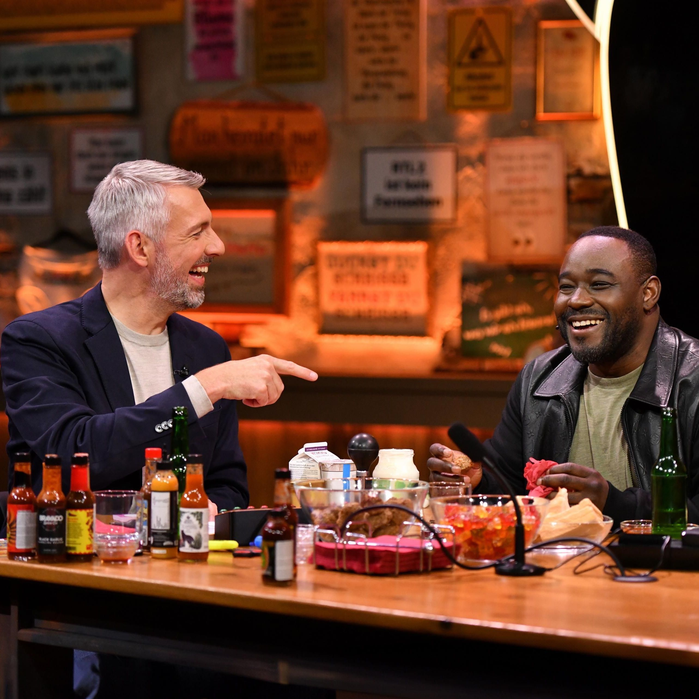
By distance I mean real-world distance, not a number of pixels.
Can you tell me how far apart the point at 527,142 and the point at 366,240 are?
3.21 ft

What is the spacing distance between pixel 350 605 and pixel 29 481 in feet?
3.25

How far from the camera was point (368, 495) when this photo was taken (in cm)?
357

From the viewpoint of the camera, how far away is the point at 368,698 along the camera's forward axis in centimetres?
306

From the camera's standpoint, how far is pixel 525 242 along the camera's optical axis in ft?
29.7

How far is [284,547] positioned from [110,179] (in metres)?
2.54

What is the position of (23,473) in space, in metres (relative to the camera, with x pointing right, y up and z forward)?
(-0.61, -0.23, 3.73)

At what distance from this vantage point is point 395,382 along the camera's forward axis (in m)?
9.32

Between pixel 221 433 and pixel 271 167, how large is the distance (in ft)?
14.3

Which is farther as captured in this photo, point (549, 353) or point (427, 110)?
point (427, 110)

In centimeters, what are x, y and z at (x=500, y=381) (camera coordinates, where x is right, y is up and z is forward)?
(68, -14, 902)

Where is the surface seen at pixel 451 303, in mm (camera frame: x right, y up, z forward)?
(473, 215, 9273)

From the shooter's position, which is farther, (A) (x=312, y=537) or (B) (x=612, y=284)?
(B) (x=612, y=284)

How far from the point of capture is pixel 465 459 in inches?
189

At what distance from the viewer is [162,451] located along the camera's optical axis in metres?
4.35

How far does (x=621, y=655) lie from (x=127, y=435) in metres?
2.06

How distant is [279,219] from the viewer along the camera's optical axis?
9.84 meters

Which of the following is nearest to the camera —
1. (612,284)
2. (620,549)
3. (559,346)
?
(620,549)

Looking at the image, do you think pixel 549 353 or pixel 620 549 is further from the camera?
pixel 549 353

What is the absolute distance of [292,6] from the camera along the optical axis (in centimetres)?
969

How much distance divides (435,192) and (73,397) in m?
4.65

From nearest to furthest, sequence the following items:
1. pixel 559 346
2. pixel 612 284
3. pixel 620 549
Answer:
pixel 620 549
pixel 612 284
pixel 559 346

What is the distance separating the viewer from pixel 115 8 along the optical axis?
10234 millimetres
